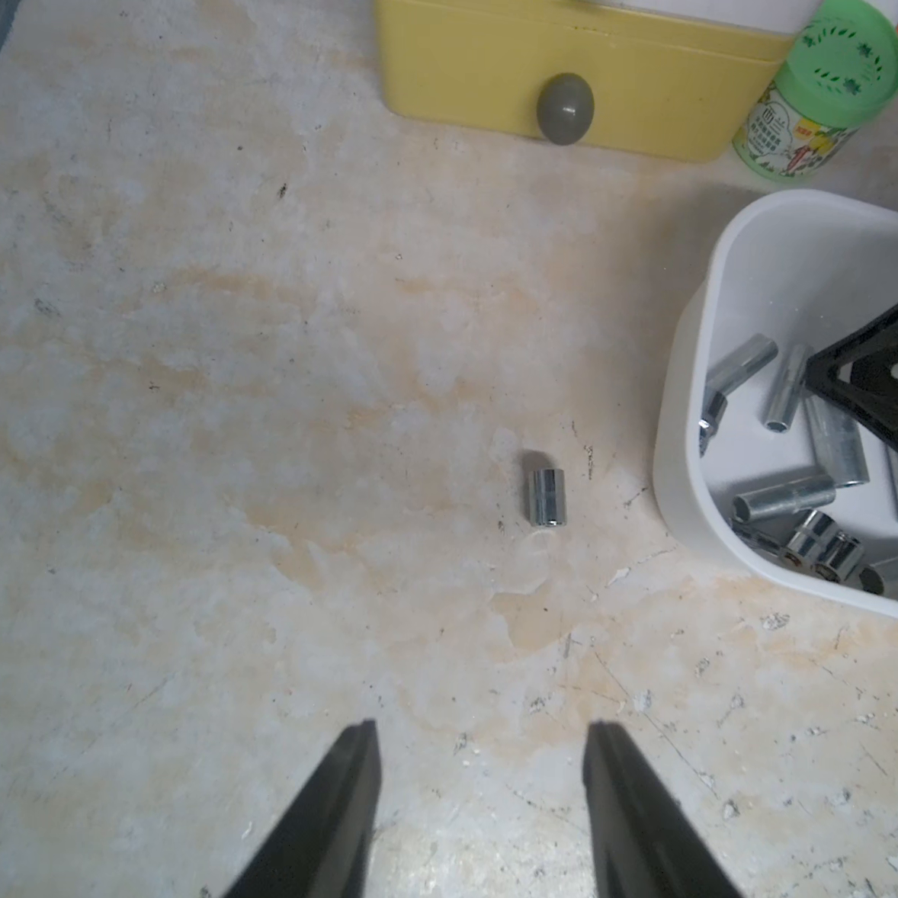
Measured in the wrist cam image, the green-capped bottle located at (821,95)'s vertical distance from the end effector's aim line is twelve centimetres up.
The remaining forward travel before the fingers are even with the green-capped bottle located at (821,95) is twenty-four centimetres.
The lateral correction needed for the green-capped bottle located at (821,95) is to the right.
